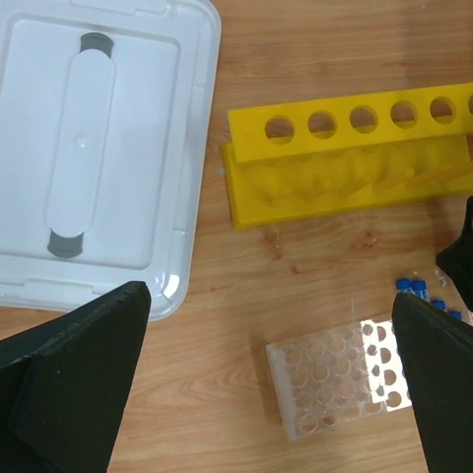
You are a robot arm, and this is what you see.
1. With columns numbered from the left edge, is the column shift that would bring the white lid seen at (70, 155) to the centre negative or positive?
positive
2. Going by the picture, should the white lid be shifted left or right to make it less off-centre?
right
